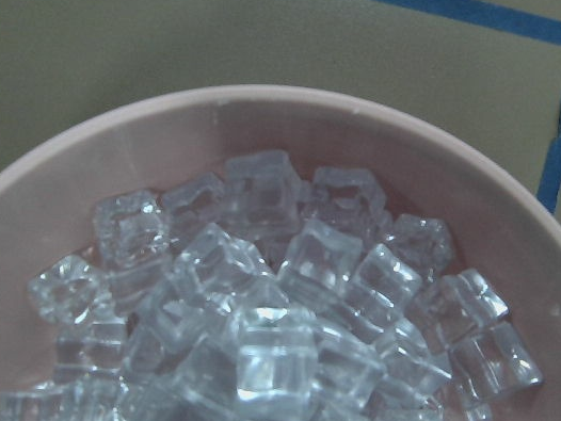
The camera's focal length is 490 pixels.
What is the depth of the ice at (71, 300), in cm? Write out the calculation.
Physical size ≈ 2.3 cm
Edges: (59, 260), (79, 324)
Size in pixels = sqrt((79 - 59)^2 + (324 - 260)^2) = 67 px
Depth = focal length * physical size / size in pixels = 490 * 2.3 / 67 = 16.8 cm
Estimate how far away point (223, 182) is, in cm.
17.0
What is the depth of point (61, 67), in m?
0.207
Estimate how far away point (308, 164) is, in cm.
16.7
